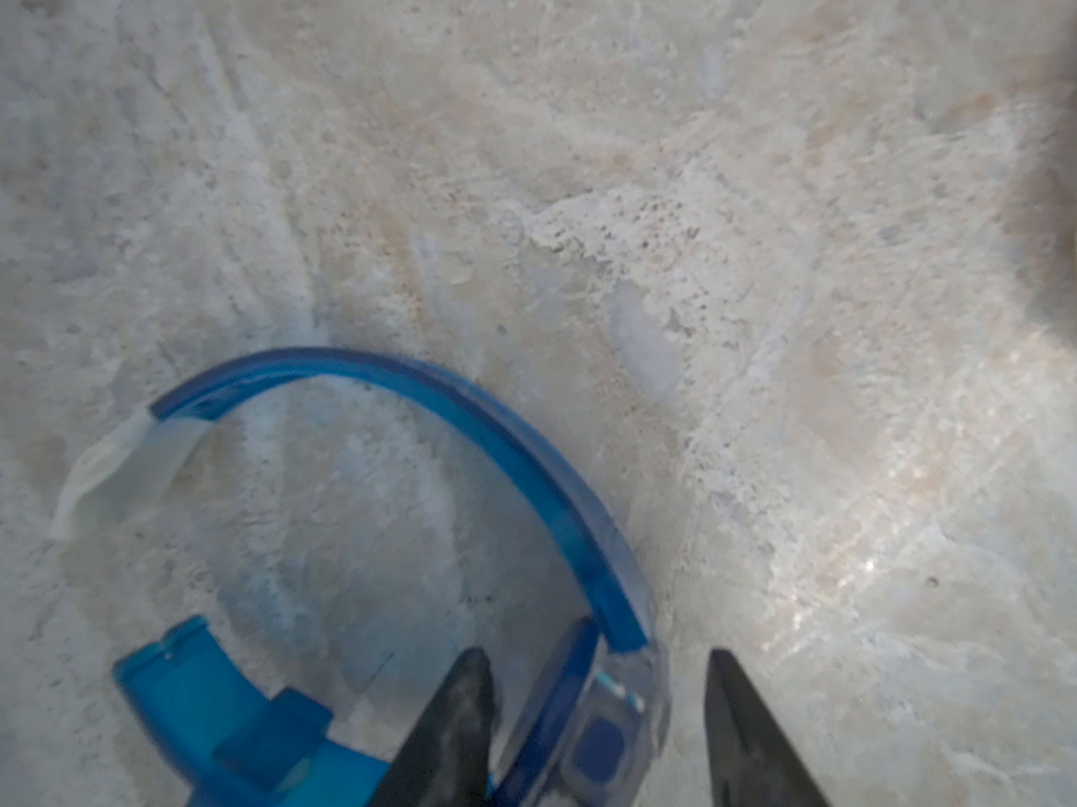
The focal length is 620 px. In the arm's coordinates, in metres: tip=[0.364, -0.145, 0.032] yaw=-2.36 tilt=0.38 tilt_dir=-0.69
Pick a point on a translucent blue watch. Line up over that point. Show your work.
Translucent blue watch: at (277, 783)
Spot straight below the gripper: (600, 674)
Offset right in the picture ≈ -0.053 m
Offset up in the picture ≈ -0.019 m
Picture right, in the arm's axes = (cos(yaw), sin(yaw)) = (cos(-2.36), sin(-2.36)) = (-0.710, -0.704)
Picture up, in the arm's axes = (-sin(yaw), cos(yaw)) = (0.704, -0.710)
Move = offset right × picture right + offset up × picture up = -0.053 × (-0.710, -0.704) + (-0.019) × (0.704, -0.710) = (0.024, 0.051) m
New position = tip + move = (0.364, -0.145) + (0.024, 0.051) = (0.388, -0.094) m
Length of the move = √(0.024² + 0.051²) = 0.056 m
Lined up already (within 0.02 m)? 0.056 ≥ 0.02, so no
